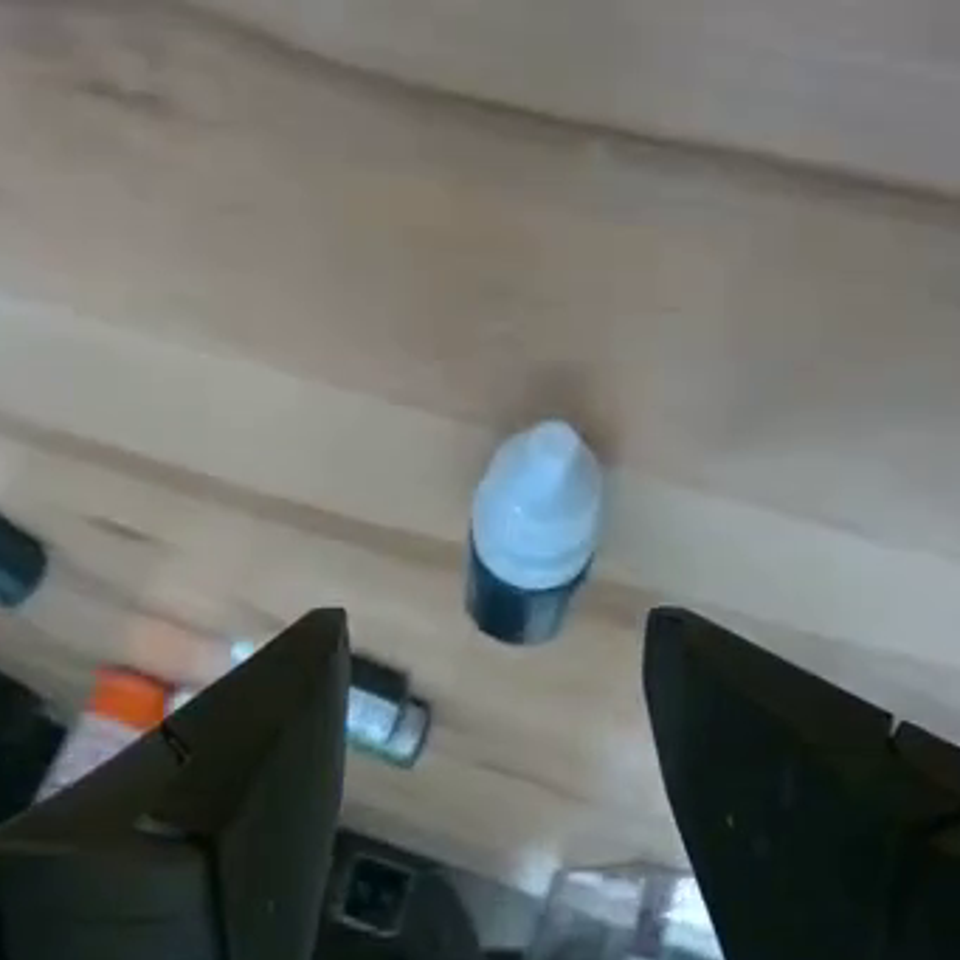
Q: What's the approach-axis offset to the white cap located at (536, 505) from the fingertips? Use cm. Just the number.
A: 1.3
